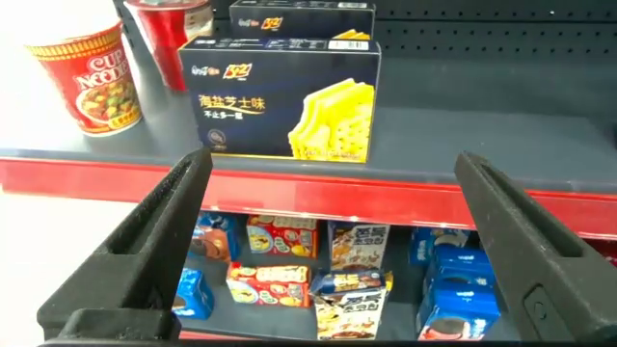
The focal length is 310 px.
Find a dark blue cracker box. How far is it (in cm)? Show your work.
Position in the image: (284, 101)
Endpoints: (190, 96), (373, 101)
Size in the image = sqrt((373 - 190)**2 + (101 - 96)**2) = 183 px
Physical size ~ 17.4 cm
Depth = focal length * physical size / size in the image = 310 * 17.4 / 183 = 29.5 cm
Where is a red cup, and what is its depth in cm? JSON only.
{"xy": [169, 30], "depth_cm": 39.4}
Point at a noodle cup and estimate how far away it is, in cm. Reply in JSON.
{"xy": [86, 77], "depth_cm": 31.8}
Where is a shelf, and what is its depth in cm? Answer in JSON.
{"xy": [511, 116], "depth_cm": 38.2}
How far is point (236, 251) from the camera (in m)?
0.739
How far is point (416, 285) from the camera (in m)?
0.679
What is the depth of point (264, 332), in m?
0.614
